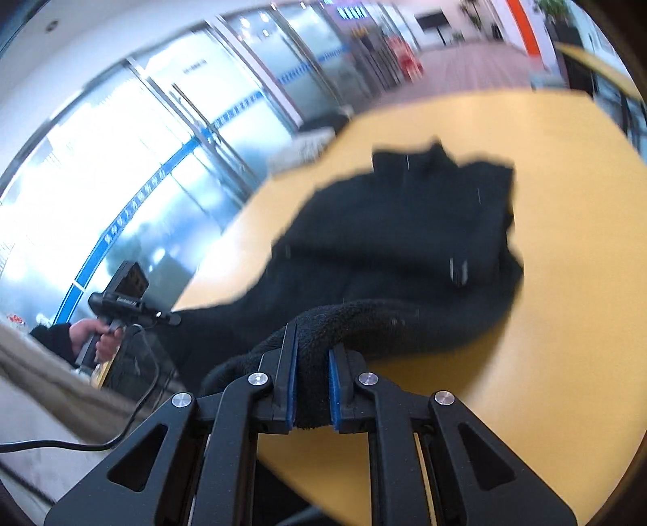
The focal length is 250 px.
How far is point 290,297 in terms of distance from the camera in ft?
1.534

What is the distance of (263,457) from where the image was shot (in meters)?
0.309

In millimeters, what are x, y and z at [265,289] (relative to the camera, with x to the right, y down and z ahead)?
(-99, 43, 530)

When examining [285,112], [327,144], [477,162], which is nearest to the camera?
[477,162]

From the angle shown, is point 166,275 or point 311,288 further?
point 166,275

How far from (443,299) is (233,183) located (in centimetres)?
216.7

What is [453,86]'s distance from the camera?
236.2cm

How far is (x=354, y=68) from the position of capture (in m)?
3.197

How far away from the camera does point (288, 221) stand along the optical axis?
0.726 m

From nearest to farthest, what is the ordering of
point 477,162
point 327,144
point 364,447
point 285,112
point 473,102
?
point 364,447 < point 477,162 < point 473,102 < point 327,144 < point 285,112

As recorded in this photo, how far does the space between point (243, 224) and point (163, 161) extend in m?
1.369

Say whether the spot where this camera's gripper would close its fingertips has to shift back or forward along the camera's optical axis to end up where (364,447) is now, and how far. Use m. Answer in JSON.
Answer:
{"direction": "forward", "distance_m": 0.125}

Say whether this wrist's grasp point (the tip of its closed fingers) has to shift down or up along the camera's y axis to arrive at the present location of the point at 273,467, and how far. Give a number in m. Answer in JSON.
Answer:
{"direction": "down", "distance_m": 0.265}

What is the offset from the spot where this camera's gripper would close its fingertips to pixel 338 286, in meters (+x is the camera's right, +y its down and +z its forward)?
(0.042, -0.008, 0.288)

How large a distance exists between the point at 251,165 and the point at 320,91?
161.9 cm

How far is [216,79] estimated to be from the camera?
1.772 meters

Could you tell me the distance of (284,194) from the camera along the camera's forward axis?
2.846 ft

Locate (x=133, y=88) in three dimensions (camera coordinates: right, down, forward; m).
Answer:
(-1.460, -1.470, 1.242)

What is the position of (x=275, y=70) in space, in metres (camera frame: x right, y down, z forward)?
(-0.425, -2.285, 2.211)

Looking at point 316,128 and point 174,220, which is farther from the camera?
point 174,220

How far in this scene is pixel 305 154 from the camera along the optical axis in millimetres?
928

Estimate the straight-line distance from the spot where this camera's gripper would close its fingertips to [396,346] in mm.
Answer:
56

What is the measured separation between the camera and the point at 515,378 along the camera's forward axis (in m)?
0.195

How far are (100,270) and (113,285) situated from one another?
162.2 cm

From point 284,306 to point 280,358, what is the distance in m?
0.372

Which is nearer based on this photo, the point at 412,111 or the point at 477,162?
the point at 477,162

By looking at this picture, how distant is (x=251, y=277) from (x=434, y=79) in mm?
4341
